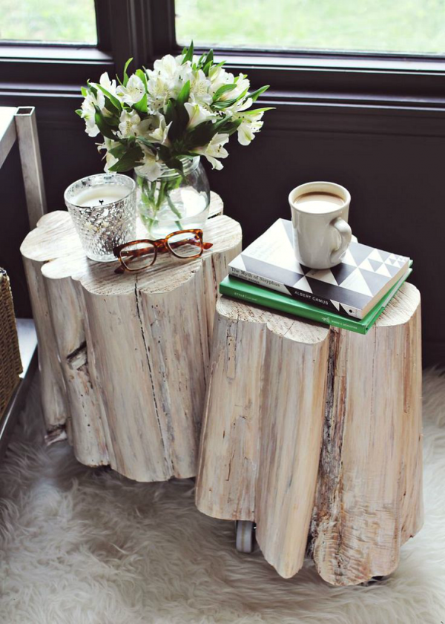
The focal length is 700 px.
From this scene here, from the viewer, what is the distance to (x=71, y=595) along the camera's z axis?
50.3 inches

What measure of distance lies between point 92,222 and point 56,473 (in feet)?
2.01

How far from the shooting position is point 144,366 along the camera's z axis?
124 cm

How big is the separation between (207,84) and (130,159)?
17 cm

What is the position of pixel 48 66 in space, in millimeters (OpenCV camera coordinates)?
(-386, -545, 1553)

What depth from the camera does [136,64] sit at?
1.52 m

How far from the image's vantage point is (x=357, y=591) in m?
1.28

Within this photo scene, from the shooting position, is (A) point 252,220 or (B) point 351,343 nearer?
(B) point 351,343

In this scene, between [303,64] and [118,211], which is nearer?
[118,211]

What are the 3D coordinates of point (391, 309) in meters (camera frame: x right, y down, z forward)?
(0.26, 0.00, 1.07)

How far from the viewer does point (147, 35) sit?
1.51 metres

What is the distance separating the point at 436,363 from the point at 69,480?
935mm

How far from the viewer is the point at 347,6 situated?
1497 mm

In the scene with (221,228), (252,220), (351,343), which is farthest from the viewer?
(252,220)

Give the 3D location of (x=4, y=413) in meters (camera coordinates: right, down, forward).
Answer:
(-0.45, 0.21, 1.43)

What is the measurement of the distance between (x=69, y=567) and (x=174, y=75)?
0.91m

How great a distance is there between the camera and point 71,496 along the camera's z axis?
4.76ft

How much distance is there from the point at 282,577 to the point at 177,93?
0.88 m

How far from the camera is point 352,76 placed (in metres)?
1.50

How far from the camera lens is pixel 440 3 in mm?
1473

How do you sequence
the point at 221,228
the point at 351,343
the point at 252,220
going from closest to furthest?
the point at 351,343 → the point at 221,228 → the point at 252,220

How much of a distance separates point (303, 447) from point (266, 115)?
2.48 feet

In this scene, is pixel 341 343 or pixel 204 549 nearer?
pixel 341 343
